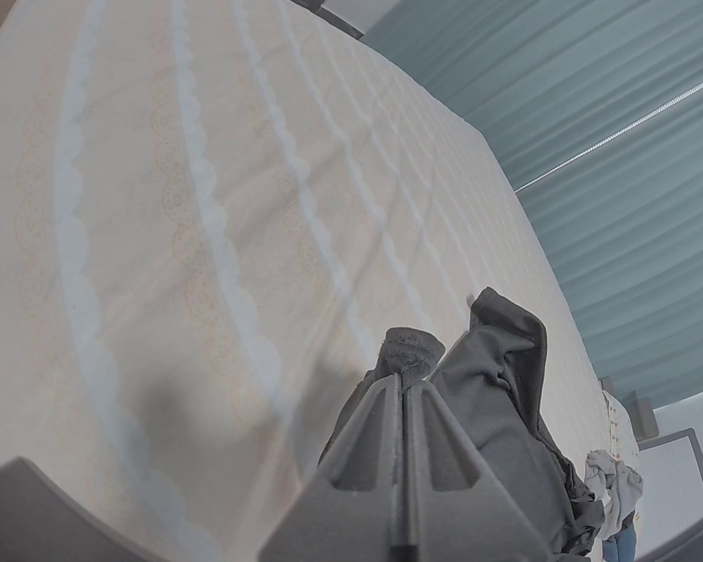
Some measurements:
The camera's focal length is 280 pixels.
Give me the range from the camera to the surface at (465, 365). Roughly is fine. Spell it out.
two hundred forty-two millimetres
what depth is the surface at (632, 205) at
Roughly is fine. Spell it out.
nine hundred eighteen millimetres
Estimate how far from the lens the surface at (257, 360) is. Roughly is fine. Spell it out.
one hundred forty-three millimetres
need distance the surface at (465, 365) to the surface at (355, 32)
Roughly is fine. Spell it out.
two thousand three hundred fifty millimetres
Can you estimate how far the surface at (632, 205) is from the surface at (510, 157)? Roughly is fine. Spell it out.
seven hundred thirty-one millimetres
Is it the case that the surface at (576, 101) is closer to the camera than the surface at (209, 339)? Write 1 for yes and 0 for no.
0
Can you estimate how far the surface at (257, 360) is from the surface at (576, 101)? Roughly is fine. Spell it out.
one thousand seven hundred thirty-two millimetres
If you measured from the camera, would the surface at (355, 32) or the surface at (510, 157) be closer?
the surface at (510, 157)
